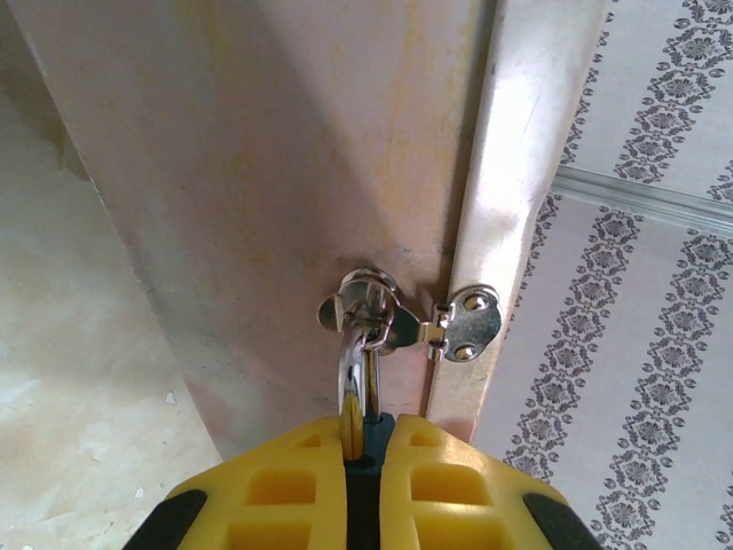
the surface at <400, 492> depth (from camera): 2.5 inches.
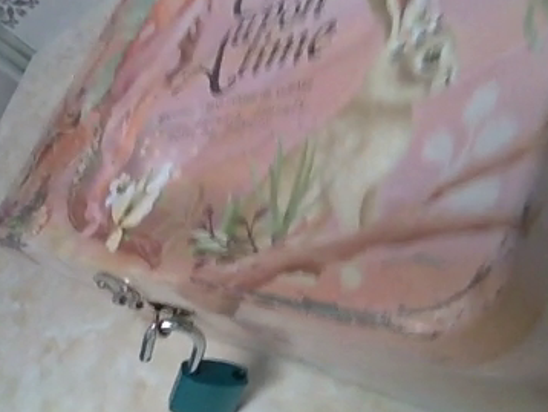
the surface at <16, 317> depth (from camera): 16.0 inches.
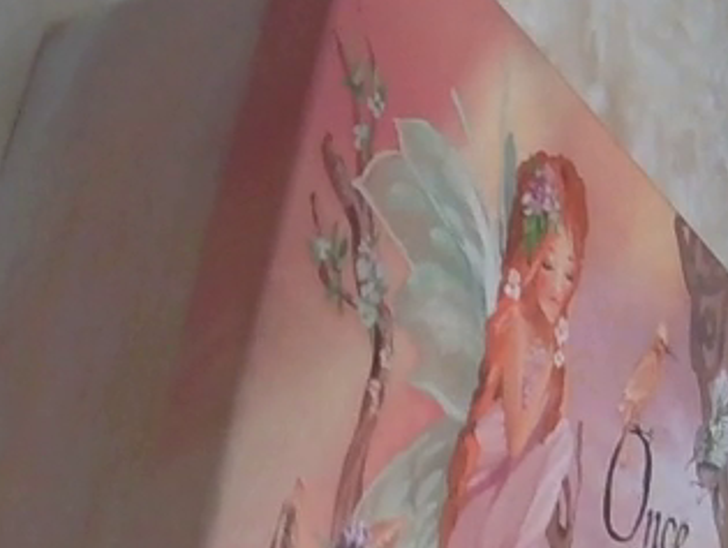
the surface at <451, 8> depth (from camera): 6.0 inches.
